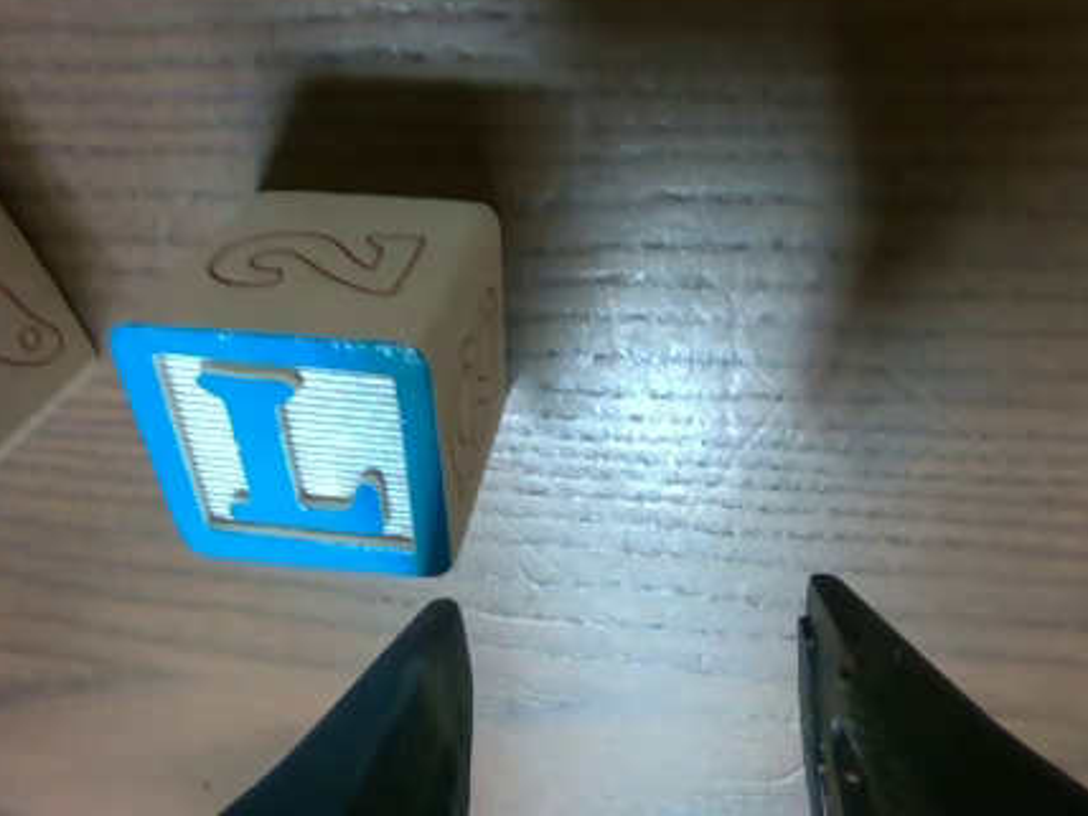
<question>If the image were mirrored left to right before planning, on which side, right or left, would the cube at [306, 354] appear?</question>
<answer>right</answer>
<question>Would the blue-edged block at [260, 522] have to move rightward in the picture to reach its centre?</question>
<answer>yes</answer>
